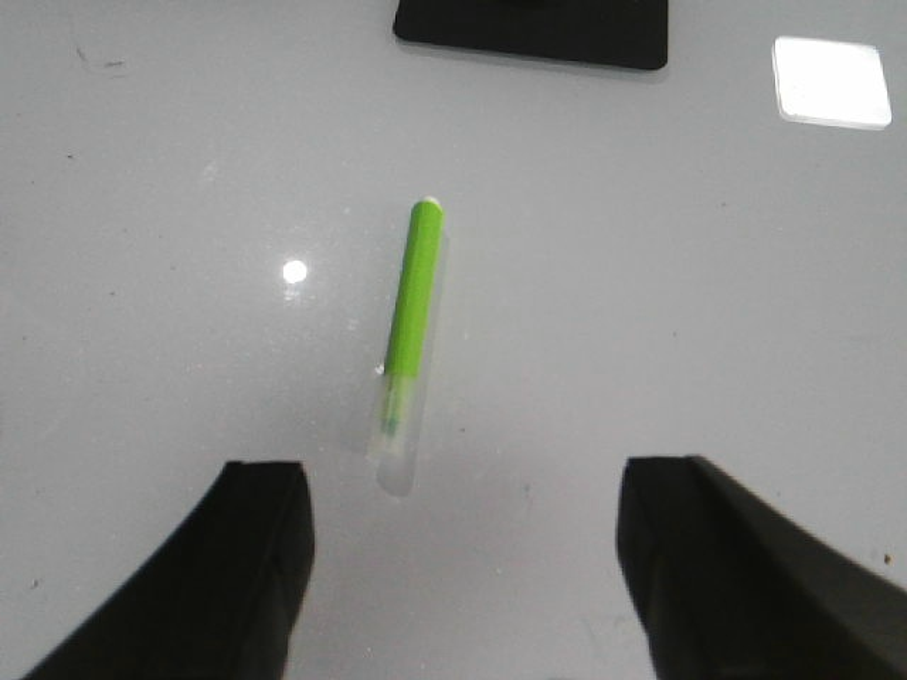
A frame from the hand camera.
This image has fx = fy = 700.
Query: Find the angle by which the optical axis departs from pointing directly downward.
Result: ~25°
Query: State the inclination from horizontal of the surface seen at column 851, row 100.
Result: ~0°
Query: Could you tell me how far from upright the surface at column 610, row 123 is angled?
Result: ~90°
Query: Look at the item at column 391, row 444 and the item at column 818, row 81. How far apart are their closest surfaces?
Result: ~21.0 centimetres
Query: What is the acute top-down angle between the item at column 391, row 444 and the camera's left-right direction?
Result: ~84°
